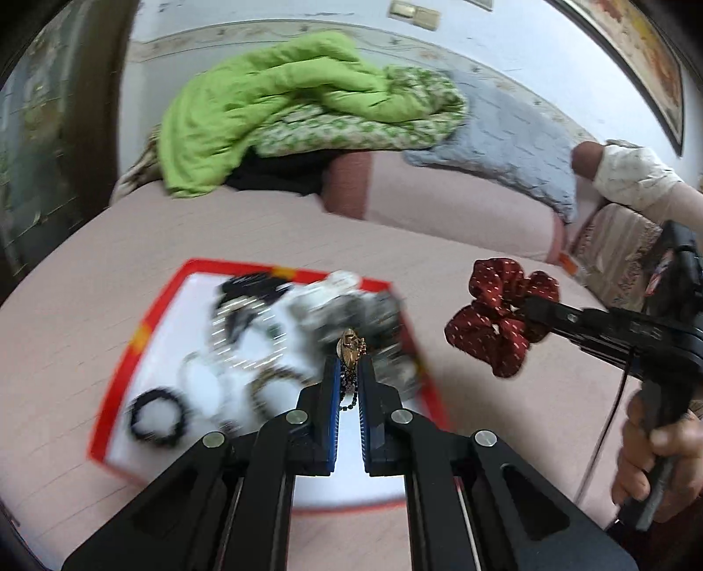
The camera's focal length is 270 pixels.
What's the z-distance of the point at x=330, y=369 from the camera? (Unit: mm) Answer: 109 mm.
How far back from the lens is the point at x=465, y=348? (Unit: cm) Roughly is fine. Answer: That's 20 cm.
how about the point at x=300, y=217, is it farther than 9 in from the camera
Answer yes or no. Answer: yes
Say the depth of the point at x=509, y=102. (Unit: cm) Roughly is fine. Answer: I'd estimate 60 cm.
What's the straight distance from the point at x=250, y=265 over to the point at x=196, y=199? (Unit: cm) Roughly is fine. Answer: Best guess: 34 cm.
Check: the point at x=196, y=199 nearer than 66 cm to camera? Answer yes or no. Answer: yes
